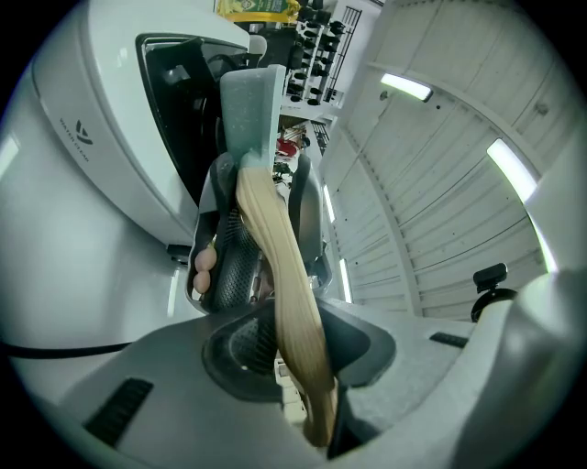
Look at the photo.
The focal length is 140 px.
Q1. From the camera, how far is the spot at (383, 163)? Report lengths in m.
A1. Around 2.03m.

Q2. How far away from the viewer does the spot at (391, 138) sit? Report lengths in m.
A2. Around 1.77m.

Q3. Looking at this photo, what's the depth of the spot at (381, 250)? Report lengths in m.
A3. Around 2.16m.

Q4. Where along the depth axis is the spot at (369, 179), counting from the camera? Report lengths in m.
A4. Around 2.22m.

